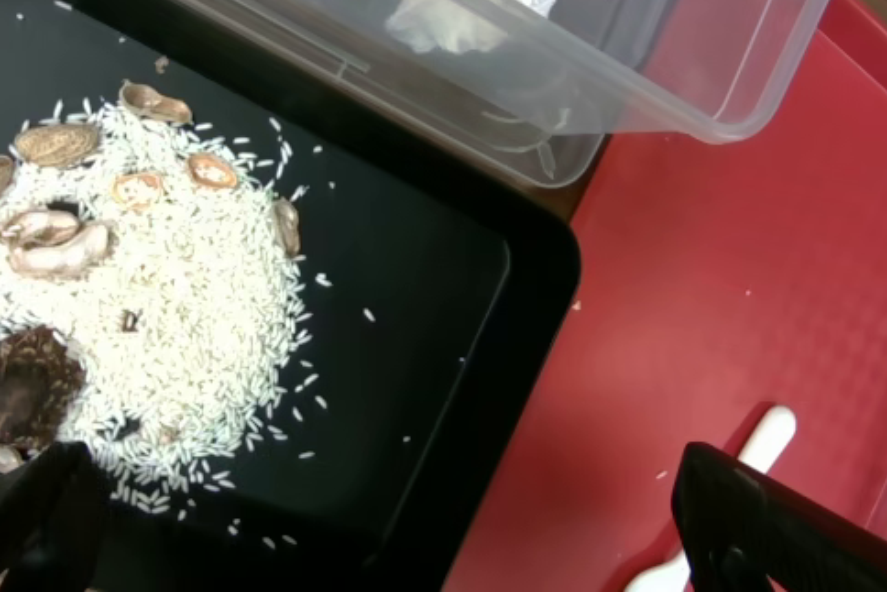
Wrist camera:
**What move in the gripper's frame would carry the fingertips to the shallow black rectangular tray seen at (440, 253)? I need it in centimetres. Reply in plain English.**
Measured from the fingertips in the gripper frame, the shallow black rectangular tray seen at (440, 253) lies 2.2 cm right, 3.8 cm down and 16.5 cm forward.

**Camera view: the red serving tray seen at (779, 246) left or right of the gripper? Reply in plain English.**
Measured against the claw, the red serving tray seen at (779, 246) lies right.

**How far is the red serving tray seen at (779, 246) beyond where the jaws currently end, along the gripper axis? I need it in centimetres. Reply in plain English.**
Looking down the gripper's axis, the fingertips are behind the red serving tray seen at (779, 246) by 21.8 cm.

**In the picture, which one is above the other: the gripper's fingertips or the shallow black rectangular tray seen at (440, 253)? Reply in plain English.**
In the picture, the shallow black rectangular tray seen at (440, 253) is above the gripper's fingertips.

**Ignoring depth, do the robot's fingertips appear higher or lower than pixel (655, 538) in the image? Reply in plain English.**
The robot's fingertips are higher in the image.

